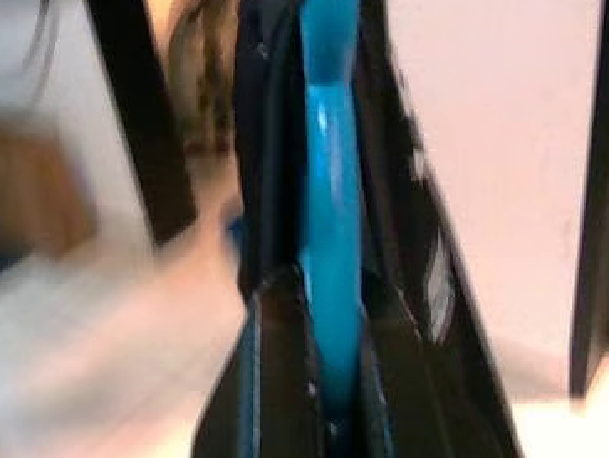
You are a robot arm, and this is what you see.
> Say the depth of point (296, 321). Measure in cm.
Around 8.1 cm.
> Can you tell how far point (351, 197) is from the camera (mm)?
About 87 mm from the camera.
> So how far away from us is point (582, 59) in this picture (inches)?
37.0 in from the camera.
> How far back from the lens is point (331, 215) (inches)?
The camera is 3.4 in from point (331, 215).
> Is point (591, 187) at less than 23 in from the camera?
Nope.
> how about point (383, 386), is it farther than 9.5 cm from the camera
Nope.
